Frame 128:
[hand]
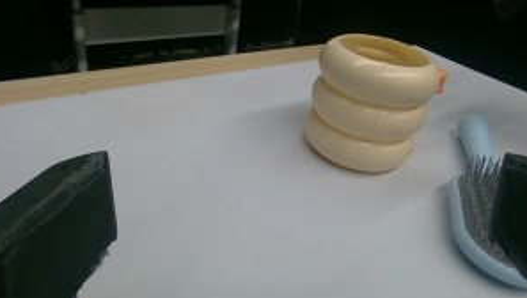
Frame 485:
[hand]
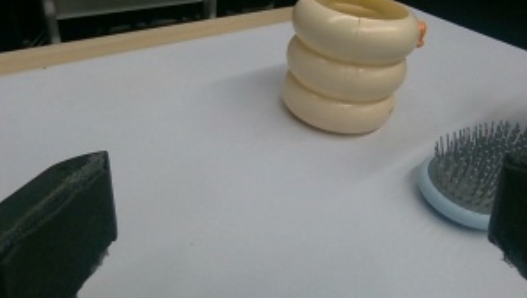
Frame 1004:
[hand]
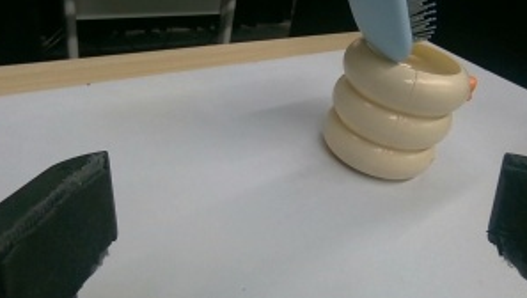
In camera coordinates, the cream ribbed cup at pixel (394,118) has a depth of twelve inches.
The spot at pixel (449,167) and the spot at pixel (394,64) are six inches apart.
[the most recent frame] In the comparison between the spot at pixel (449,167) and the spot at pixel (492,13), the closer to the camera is the spot at pixel (449,167).
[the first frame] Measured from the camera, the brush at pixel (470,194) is twelve inches away.
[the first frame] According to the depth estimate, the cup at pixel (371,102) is twelve inches from the camera.
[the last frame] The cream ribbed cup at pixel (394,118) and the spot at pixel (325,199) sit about three inches from each other.
